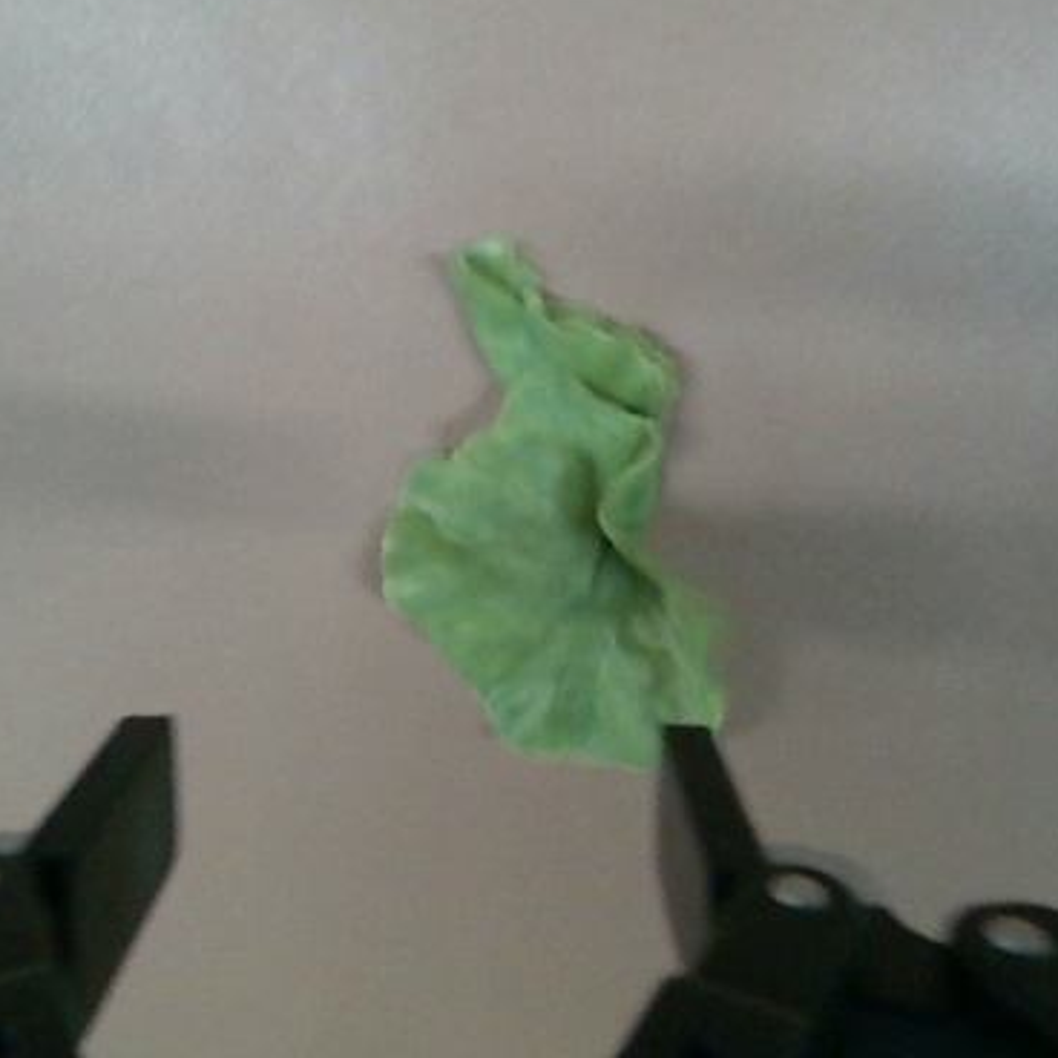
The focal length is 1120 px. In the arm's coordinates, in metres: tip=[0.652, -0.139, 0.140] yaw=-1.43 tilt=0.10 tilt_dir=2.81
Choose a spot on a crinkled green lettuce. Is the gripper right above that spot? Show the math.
Crinkled green lettuce: pixel (518, 562)
Where the gripper would land: (470, 523)
Error right in the image: about 0.014 m
Error up in the image: about -0.011 m
Image right, in the arm's axes = (cos(yaw), sin(yaw)) = (cos(-1.43), sin(-1.43)) = (0.140, -0.990)
Image up, in the arm's axes = (-sin(yaw), cos(yaw)) = (0.990, 0.140)
Move = error right * image right + error up * image up = 0.014 * (0.140, -0.990) + (-0.011) * (0.990, 0.140) = (-0.009, -0.015) m
Target = tip + move = (0.652, -0.139) + (-0.009, -0.015) = (0.643, -0.154) m
Distance to move = sqrt((-0.009)^2 + (-0.015)^2) = 0.017 m
Lined up (within 0.02 m)? 0.017 < 0.02, so yes
